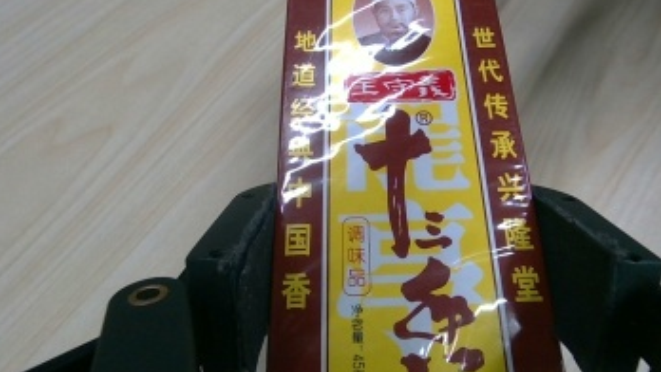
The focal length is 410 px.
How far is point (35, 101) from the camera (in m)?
0.174
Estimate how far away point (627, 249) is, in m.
0.065
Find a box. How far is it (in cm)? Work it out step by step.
Position in the image: (413, 298)
Edges: (280, 176), (528, 176)
Span in the image = 528 - 280 = 248 px
Real span ~ 5.0 cm
Depth = focal length * real span / span in the image = 410 * 5.0 / 248 = 8.3 cm
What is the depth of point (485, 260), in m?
0.078
